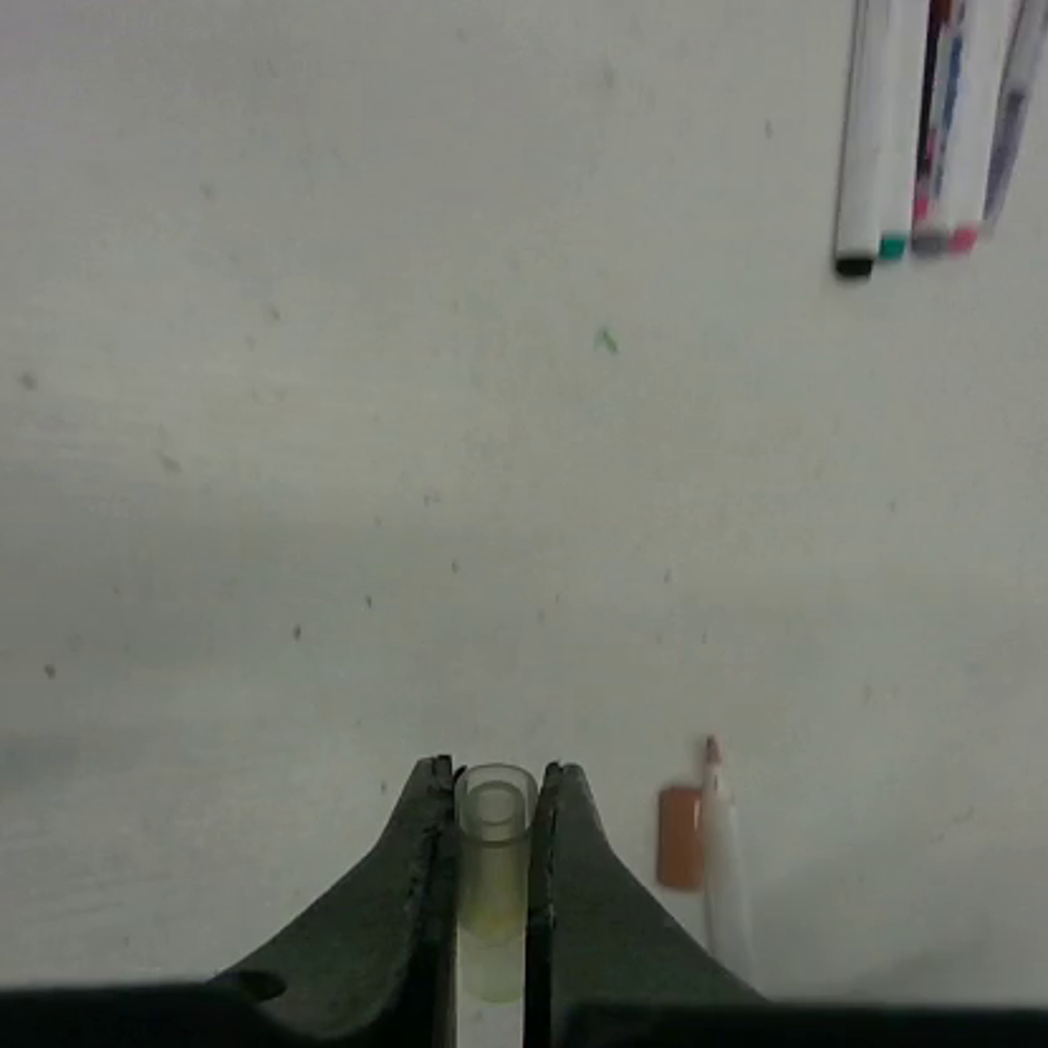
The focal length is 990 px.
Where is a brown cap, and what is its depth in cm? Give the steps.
Pixel: (678, 804)
Opposite edges: (680, 786), (680, 887)
Apparent span = 887 - 786 = 101 px
Physical span ≈ 3.1 cm
Depth = focal length × physical span / apparent span = 990 × 3.1 / 101 = 30.4 cm
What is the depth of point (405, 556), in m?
0.242
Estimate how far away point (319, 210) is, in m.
0.221
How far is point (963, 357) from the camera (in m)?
0.353
